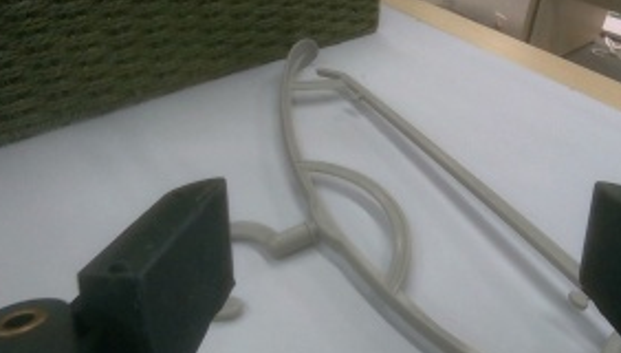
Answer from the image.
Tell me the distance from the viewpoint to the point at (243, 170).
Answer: 13.3 inches
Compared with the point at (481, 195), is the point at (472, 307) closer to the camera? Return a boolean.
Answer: true
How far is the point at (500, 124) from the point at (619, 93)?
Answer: 6.8 inches
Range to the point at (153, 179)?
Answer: 13.1 inches
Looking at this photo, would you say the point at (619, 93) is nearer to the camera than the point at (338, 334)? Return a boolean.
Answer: false
